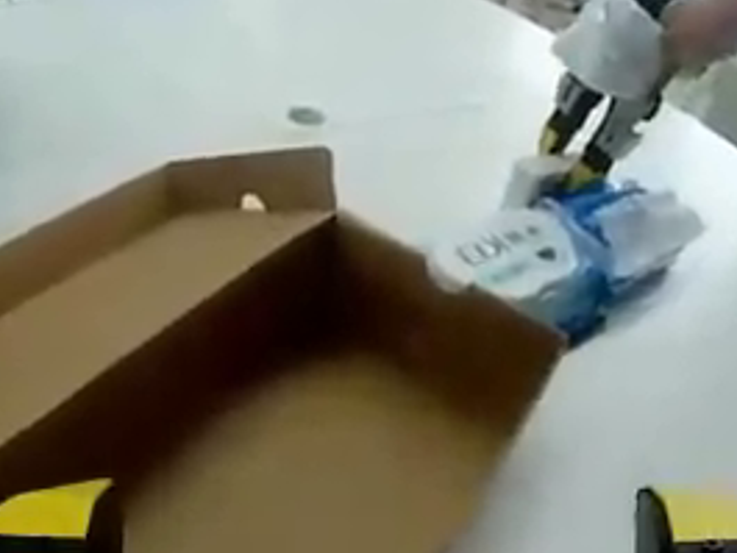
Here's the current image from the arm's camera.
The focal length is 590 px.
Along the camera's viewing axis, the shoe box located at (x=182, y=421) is 0.302 m out.
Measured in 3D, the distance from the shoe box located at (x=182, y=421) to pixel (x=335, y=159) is 0.323 m.
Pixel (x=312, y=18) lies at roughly 0.880 m from the camera.
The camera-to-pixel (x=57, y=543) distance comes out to 0.082 m.
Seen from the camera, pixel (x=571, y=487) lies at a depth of 0.329 m.
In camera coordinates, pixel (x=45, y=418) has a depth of 0.207 m.
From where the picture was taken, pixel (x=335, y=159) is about 0.554 m away.
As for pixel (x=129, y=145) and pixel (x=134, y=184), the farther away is pixel (x=129, y=145).
